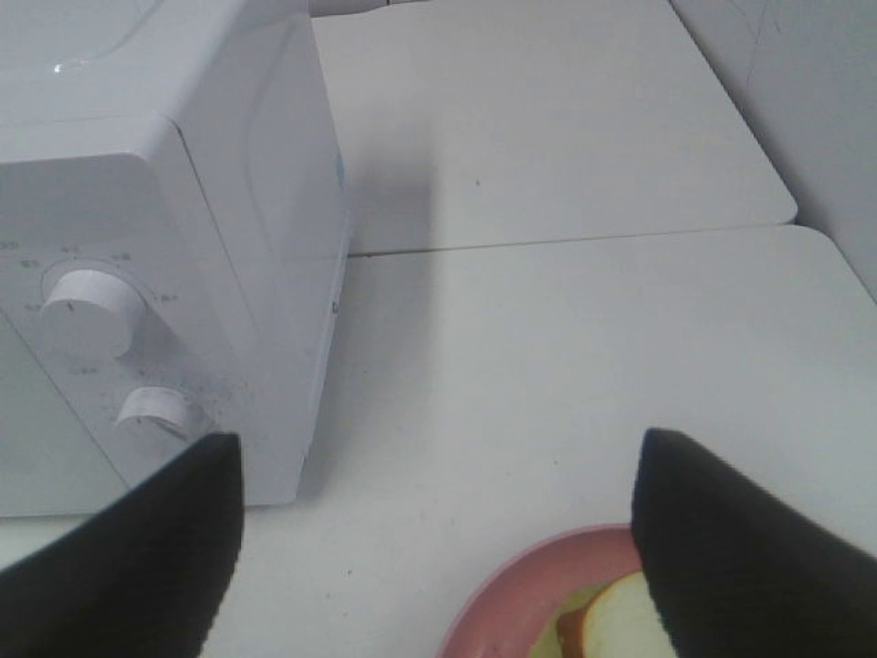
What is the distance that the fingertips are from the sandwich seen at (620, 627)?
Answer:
230 mm
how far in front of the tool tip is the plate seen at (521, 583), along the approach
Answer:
180 mm
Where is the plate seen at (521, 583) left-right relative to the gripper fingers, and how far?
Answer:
right: 47 mm
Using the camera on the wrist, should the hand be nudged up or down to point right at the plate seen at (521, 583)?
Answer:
down
